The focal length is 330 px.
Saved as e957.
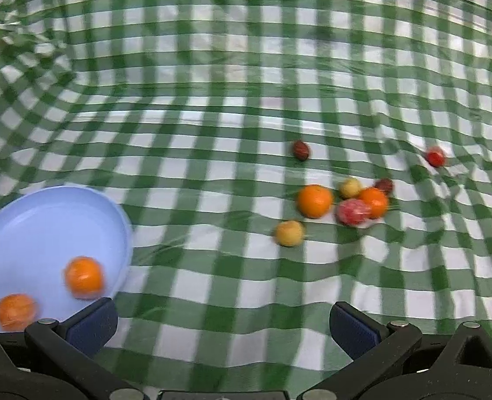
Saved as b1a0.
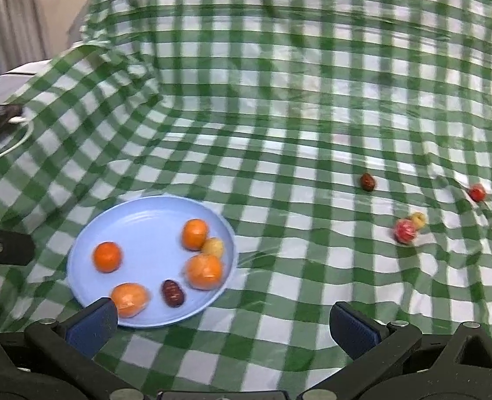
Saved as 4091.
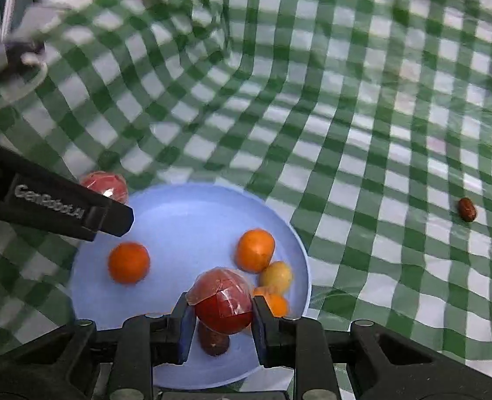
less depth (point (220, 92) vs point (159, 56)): point (159, 56)
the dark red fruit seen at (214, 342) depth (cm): 22
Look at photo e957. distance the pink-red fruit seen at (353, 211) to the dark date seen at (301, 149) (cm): 12
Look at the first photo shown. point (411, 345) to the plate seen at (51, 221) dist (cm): 37
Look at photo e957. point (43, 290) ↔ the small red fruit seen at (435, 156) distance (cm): 54
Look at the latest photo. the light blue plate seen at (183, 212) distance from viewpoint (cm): 32
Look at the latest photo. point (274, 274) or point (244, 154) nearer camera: point (274, 274)
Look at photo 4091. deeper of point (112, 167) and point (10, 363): point (112, 167)
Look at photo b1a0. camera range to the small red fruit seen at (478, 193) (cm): 47
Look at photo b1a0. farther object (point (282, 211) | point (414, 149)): point (414, 149)
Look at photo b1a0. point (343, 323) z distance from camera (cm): 12
